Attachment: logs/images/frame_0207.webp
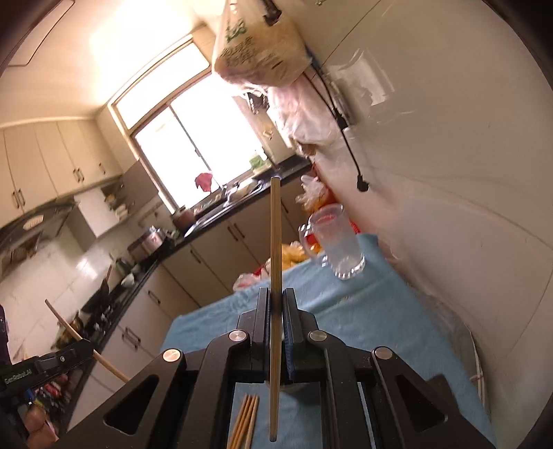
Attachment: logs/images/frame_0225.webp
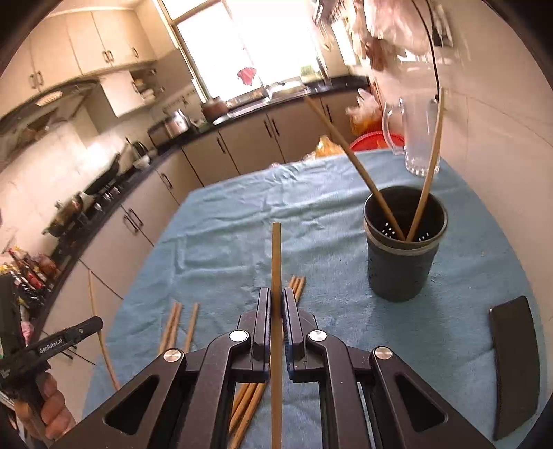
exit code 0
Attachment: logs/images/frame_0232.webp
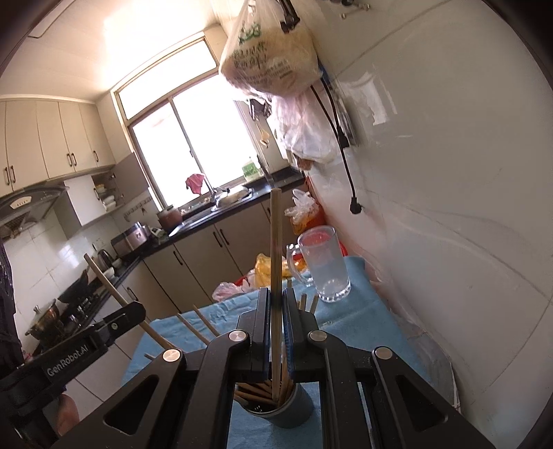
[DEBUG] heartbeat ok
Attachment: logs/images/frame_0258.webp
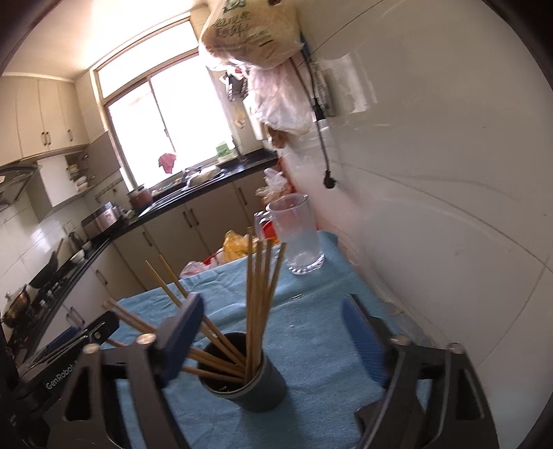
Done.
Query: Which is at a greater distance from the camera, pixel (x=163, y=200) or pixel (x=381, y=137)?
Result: Pixel (x=163, y=200).
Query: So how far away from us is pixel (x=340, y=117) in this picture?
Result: Around 40.6 cm.
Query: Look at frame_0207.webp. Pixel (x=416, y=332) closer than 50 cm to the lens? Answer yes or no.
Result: Yes.
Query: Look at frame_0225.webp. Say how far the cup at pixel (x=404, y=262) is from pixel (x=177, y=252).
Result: Around 40.2 cm.
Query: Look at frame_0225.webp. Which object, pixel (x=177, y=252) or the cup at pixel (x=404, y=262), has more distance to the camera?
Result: Pixel (x=177, y=252).
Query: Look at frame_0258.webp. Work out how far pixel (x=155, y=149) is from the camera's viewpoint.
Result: Around 168.1 cm.
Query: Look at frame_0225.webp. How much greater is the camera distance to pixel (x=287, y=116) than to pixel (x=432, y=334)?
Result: Around 106.6 cm.
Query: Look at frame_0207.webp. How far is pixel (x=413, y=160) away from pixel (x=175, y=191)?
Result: Around 216.8 cm.
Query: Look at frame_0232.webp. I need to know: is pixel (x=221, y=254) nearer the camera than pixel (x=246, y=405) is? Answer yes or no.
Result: No.
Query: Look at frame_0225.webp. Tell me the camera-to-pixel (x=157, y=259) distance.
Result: Around 42.2 cm.
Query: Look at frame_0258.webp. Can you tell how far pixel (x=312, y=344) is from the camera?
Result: Around 29.2 cm.
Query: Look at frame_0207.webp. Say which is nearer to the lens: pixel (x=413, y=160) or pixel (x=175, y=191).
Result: Pixel (x=413, y=160).
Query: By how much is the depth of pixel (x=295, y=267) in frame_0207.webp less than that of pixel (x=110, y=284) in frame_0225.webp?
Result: 20.9 cm.
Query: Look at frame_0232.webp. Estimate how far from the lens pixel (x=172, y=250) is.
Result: Around 151.7 cm.
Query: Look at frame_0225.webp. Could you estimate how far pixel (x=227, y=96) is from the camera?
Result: Around 167.4 cm.
